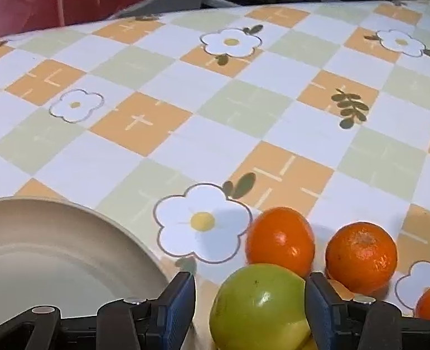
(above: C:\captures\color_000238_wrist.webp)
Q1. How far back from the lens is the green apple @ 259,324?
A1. 14.8 cm

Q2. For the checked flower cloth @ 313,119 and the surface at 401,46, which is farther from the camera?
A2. the surface at 401,46

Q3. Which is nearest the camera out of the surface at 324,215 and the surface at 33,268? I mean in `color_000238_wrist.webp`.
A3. the surface at 33,268

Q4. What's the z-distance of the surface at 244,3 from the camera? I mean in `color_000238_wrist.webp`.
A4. 137.9 cm

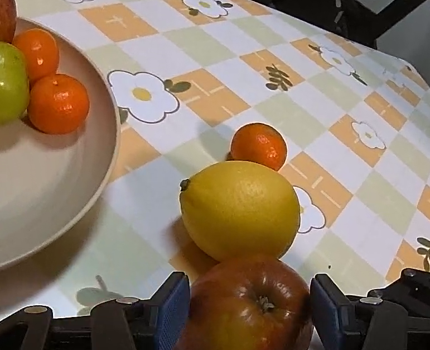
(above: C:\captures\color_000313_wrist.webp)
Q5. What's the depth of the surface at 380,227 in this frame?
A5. 30.9 cm

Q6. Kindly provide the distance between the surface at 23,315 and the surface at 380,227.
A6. 28.0 cm

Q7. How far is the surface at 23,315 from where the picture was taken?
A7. 9.3 cm

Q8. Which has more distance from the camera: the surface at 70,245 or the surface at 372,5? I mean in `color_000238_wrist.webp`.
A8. the surface at 372,5

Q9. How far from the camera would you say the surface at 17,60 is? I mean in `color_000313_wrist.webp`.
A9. 19.9 cm

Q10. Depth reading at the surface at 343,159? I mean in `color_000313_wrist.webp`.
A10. 35.2 cm

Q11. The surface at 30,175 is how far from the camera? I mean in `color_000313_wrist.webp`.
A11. 20.6 cm

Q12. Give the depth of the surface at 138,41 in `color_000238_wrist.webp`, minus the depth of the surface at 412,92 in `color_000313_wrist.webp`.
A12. -18.1 cm

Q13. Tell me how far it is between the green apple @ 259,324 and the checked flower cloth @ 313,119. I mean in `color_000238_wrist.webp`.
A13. 19.4 cm

